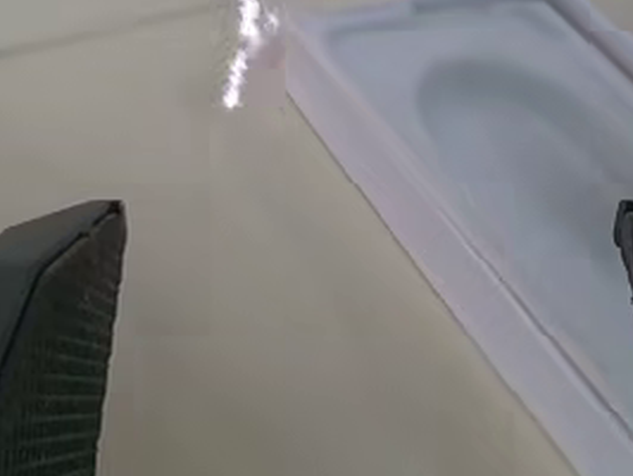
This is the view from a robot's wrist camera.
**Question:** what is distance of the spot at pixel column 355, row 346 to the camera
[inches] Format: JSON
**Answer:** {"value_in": 8.0}

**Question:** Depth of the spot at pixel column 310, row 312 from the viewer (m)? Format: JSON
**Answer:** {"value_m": 0.207}

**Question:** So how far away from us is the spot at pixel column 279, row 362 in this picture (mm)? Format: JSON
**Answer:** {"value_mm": 197}

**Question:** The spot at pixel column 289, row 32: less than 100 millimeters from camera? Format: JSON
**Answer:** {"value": false}

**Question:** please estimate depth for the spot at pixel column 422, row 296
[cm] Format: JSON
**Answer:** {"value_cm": 21.4}

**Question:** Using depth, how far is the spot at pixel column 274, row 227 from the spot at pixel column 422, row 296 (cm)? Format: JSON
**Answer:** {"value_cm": 3.8}

